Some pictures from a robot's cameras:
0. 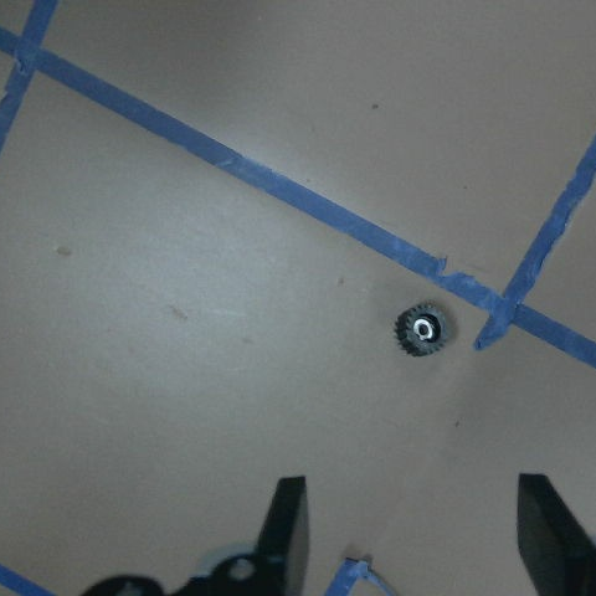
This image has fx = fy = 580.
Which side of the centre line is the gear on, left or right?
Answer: right
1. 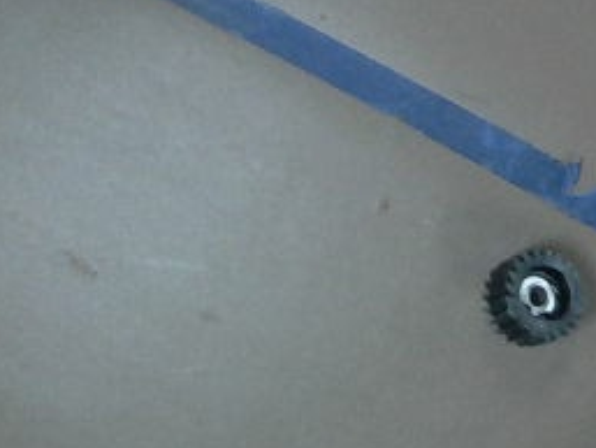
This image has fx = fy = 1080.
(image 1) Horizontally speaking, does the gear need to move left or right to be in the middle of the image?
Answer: left
